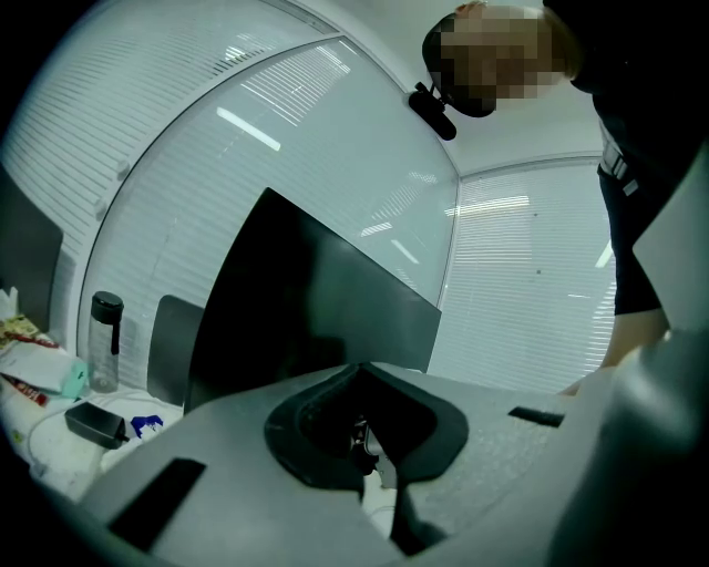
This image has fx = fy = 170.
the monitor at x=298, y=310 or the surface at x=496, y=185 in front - the monitor at x=298, y=310
